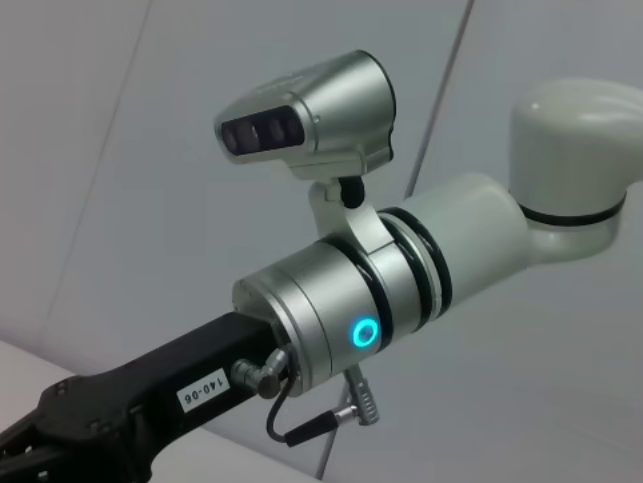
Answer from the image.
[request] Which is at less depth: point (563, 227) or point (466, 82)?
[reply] Point (563, 227)
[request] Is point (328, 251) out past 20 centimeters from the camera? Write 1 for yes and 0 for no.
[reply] 1
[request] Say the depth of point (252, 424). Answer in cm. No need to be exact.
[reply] 89 centimeters
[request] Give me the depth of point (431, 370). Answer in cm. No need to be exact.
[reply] 83 centimeters
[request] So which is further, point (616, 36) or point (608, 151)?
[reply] Point (616, 36)
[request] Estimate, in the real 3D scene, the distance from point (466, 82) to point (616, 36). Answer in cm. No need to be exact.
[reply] 15 centimeters
